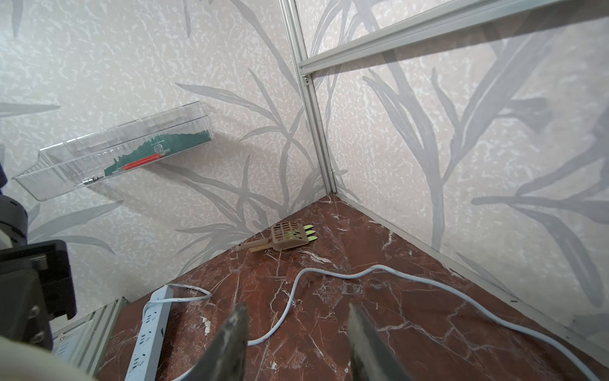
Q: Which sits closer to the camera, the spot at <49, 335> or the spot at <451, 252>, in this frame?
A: The spot at <49, 335>.
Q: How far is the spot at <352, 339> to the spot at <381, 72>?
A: 0.453 m.
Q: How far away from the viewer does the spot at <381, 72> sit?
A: 0.417 m.
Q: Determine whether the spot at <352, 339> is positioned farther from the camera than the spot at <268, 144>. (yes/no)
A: No.
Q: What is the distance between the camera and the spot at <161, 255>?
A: 0.641 m.
